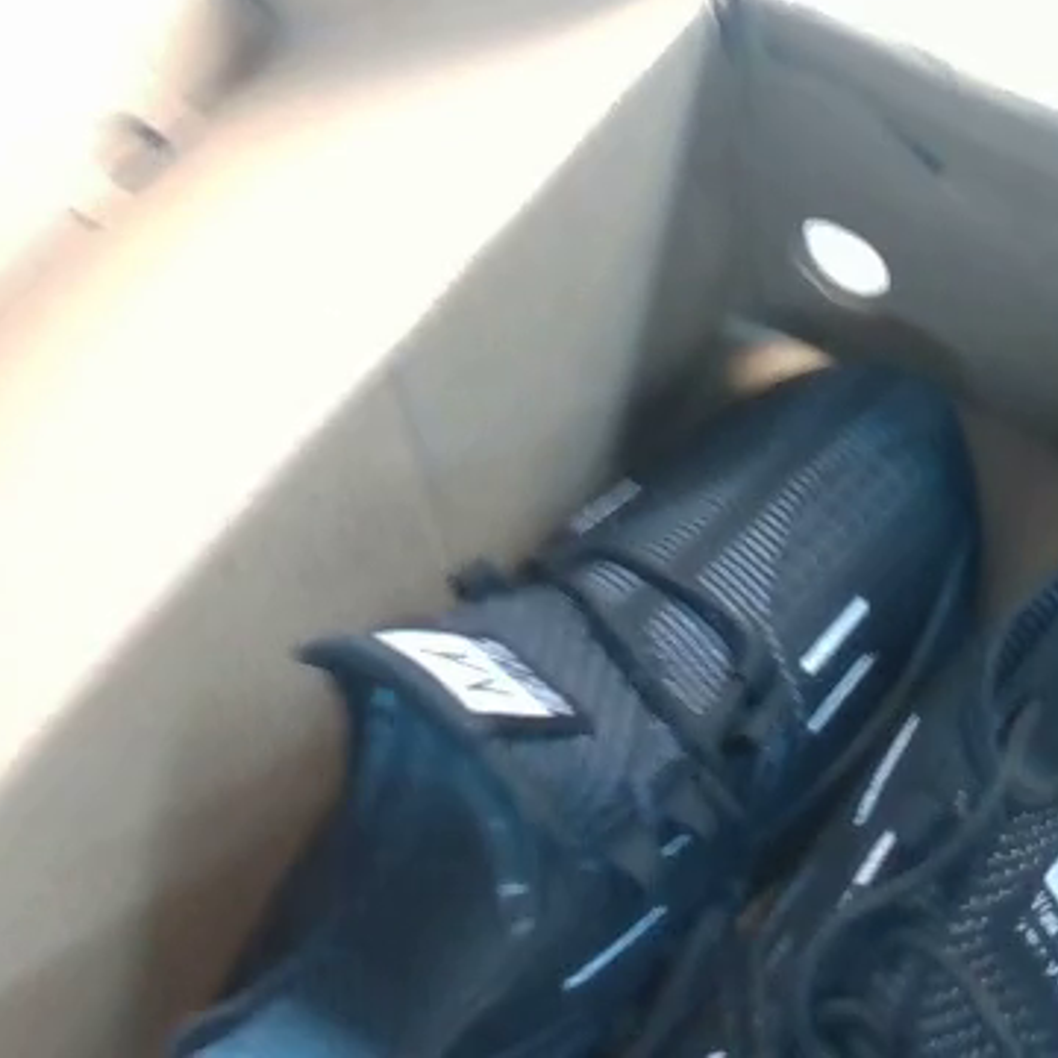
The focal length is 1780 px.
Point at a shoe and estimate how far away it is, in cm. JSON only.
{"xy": [589, 750], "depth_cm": 35.1}
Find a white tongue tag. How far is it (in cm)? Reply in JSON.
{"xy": [492, 683], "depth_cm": 34.1}
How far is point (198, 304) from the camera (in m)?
0.43
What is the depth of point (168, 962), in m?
0.38
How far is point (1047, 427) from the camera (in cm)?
47.5
